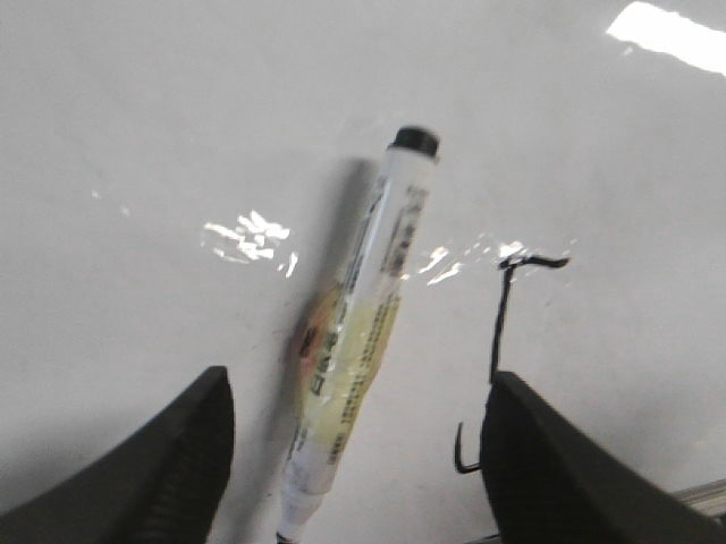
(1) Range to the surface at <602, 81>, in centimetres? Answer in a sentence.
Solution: The camera is separated from the surface at <602, 81> by 20.6 cm.
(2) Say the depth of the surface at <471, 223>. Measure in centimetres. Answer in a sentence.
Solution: In this image, the depth of the surface at <471, 223> is roughly 19.4 cm.
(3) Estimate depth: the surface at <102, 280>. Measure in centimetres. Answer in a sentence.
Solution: In camera coordinates, the surface at <102, 280> has a depth of 14.5 cm.
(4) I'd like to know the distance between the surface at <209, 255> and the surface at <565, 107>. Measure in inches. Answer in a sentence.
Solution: The distance separating the surface at <209, 255> and the surface at <565, 107> is roughly 5.3 in.
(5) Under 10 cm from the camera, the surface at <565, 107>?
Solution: No.
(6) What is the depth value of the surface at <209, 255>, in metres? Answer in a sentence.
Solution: The range from the camera to the surface at <209, 255> is 0.155 m.
